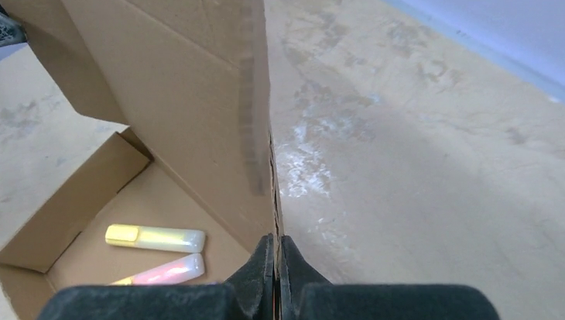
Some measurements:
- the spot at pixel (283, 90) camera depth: 46 cm
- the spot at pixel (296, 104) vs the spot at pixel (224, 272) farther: the spot at pixel (296, 104)
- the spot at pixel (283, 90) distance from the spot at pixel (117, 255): 29 cm
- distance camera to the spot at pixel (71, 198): 37 cm
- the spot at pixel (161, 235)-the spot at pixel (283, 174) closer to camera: the spot at pixel (161, 235)
